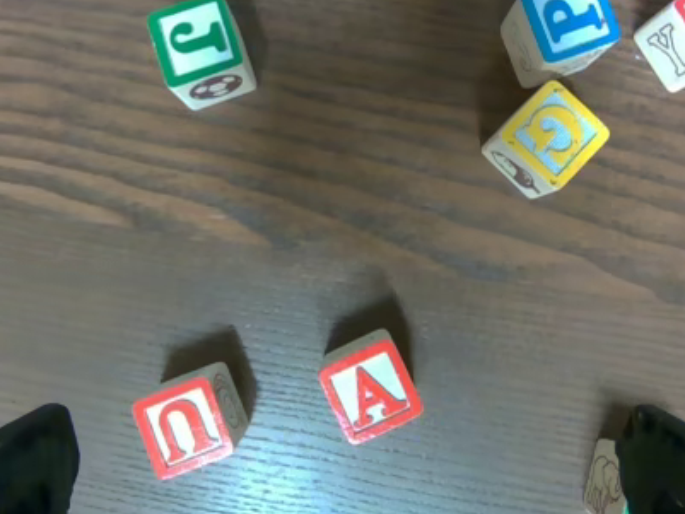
Question: Estimate how far from the lens the block at 366,390 is. In millimeters, please.
Answer: about 200mm

Question: Depth to the spot at pixel 267,504, please. In millimeters, please.
Answer: about 230mm

Question: Has the spot at pixel 538,478 got more than 100mm of space between it and the camera?
Answer: yes

Question: Give me the depth of the spot at pixel 378,58. In millimeters, please.
Answer: about 230mm

Question: Depth reading at the spot at pixel 275,414? In millimeters, please.
Answer: about 230mm

Question: Taking 320mm as the threshold, is the spot at pixel 178,132 beyond it from the camera?
Answer: no

Question: Give me the depth of the spot at pixel 653,299. In millimeters, please.
Answer: about 228mm

